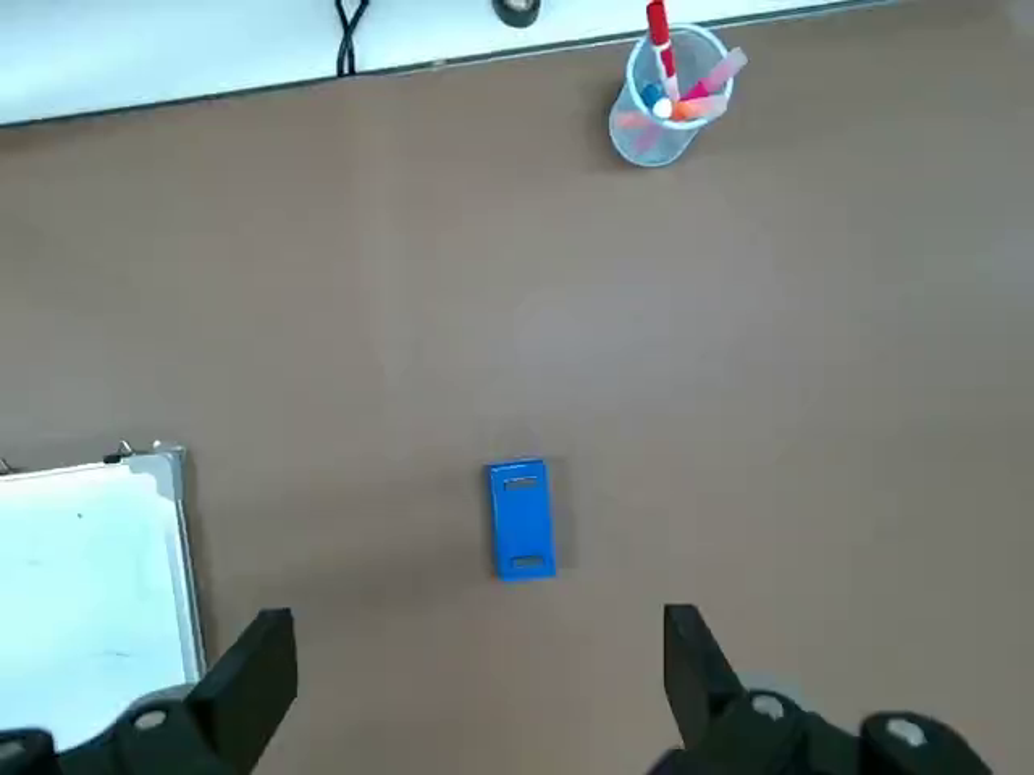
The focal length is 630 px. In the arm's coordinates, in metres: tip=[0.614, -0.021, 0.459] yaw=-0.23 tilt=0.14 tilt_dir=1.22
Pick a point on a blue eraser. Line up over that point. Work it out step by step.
Blue eraser: pixel (519, 485)
Where the gripper would land: (504, 459)
Error right in the picture: about 0.014 m
Error up in the picture: about -0.020 m
Picture right, in the arm's axes = (cos(yaw), sin(yaw)) = (cos(-0.23), sin(-0.23)) = (0.974, -0.228)
Picture up, in the arm's axes = (-sin(yaw), cos(yaw)) = (0.228, 0.974)
Move = error right * picture right + error up * picture up = 0.014 * (0.974, -0.228) + (-0.020) * (0.228, 0.974) = (0.009, -0.023) m
Target = tip + move = (0.614, -0.021) + (0.009, -0.023) = (0.623, -0.044) m
Distance to move = sqrt(0.009^2 + (-0.023)^2) = 0.025 m
Lined up before moving (within 0.02 m)? 0.025 >= 0.02, so no
